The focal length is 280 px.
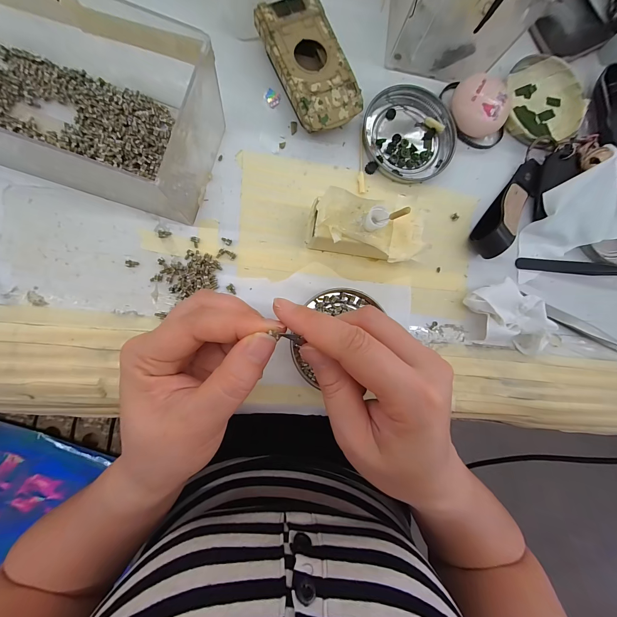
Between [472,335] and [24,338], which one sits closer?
[24,338]

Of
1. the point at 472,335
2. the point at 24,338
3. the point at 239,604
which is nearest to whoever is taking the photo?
the point at 239,604

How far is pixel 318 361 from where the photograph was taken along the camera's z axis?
143 millimetres

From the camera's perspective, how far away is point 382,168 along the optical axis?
235mm

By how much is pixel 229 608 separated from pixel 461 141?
1.215ft

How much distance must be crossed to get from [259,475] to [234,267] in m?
0.21

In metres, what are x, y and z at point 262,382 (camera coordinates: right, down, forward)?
(-0.040, 0.064, 0.246)

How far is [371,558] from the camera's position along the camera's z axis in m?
0.18

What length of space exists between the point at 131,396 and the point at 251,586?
0.13 m

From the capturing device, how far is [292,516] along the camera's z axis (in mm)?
211

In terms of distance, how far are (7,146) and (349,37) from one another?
0.887 ft

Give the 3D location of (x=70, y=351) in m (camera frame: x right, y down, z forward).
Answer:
(-0.164, 0.029, 0.194)

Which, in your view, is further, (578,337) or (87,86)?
(578,337)

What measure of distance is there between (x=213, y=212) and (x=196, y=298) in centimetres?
9.2

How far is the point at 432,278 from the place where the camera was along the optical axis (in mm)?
238

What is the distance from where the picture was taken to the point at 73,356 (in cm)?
19.4

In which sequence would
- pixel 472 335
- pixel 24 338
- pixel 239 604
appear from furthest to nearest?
pixel 472 335, pixel 24 338, pixel 239 604

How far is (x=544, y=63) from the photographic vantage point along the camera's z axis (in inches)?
10.08

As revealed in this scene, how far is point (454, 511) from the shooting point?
0.17 metres

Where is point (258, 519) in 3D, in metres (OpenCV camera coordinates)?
(-0.037, 0.154, 0.206)

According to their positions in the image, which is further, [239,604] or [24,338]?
[24,338]

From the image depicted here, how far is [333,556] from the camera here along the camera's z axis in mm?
184

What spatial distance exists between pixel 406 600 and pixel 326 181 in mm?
288
